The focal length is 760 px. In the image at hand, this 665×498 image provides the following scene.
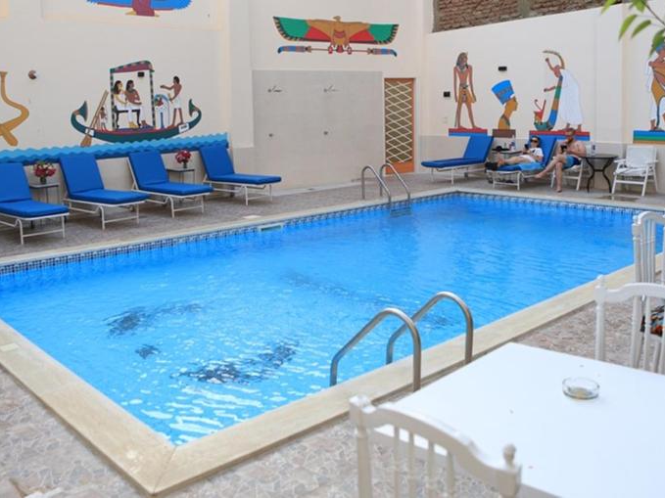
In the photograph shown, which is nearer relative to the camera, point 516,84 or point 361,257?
point 361,257

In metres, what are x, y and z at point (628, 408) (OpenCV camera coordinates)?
(0.87, 0.47, 2.25)

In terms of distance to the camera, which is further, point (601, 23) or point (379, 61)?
point (379, 61)

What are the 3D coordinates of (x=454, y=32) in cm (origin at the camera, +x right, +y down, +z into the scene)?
(232, -411, 1444)

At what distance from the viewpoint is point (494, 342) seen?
485 centimetres

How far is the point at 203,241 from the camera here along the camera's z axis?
932 cm

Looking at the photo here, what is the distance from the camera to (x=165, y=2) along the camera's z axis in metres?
11.2

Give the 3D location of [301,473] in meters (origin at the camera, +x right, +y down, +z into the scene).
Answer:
(-0.13, 0.95, 3.21)

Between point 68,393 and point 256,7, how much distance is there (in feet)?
32.0

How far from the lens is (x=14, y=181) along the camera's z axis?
30.8 ft

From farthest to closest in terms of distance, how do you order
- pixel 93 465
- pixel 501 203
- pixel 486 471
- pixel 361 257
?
1. pixel 501 203
2. pixel 361 257
3. pixel 93 465
4. pixel 486 471

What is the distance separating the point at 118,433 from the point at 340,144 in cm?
1092

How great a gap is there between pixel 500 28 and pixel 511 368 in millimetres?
12129

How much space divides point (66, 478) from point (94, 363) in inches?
91.0

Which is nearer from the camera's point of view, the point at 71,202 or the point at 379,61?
the point at 71,202

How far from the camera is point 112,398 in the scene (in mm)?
4810

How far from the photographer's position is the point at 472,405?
7.44 feet

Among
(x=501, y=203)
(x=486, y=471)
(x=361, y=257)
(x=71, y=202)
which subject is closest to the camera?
(x=486, y=471)

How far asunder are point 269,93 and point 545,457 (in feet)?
37.7

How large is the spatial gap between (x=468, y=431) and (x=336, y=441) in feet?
4.97

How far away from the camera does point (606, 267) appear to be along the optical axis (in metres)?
7.78

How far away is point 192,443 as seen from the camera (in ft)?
11.5

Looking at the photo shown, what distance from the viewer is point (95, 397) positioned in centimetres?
404
